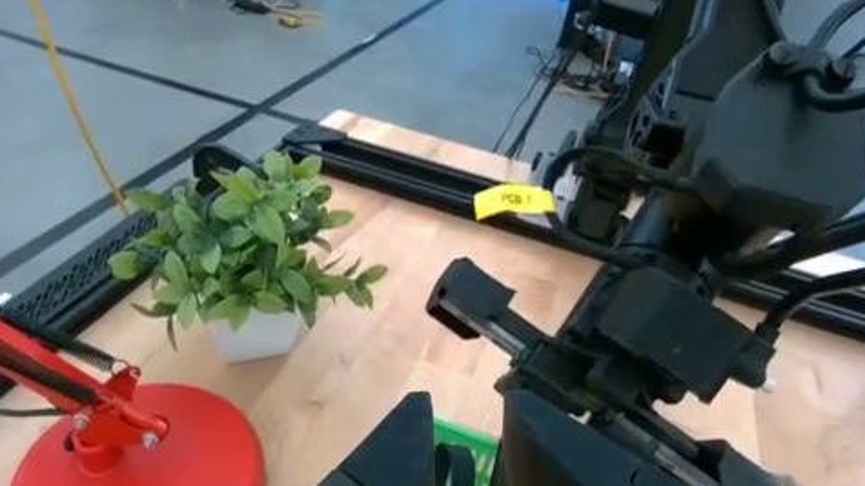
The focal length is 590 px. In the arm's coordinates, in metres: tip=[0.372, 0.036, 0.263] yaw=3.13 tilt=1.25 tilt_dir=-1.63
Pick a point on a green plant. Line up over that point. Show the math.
Green plant: pixel (228, 263)
Spot straight below the gripper: below the image
Gap right in the image ≈ -0.105 m
Gap up in the image ≈ 0.239 m
Image right, in the arm's axes = (cos(yaw), sin(yaw)) = (cos(3.13), sin(3.13)) = (-1.000, 0.012)
Image up, in the arm's axes = (-sin(yaw), cos(yaw)) = (-0.012, -1.000)
Move = gap right × image right + gap up × image up = -0.105 × (-1.000, 0.012) + 0.239 × (-0.012, -1.000) = (0.102, -0.240) m
New position = tip + move = (0.372, 0.036) + (0.102, -0.240) = (0.474, -0.204) m
Length of the move = √(0.102² + (-0.240)²) = 0.261 m
Lined up before the move (within 0.02 m)? 0.261 ≥ 0.02, so no
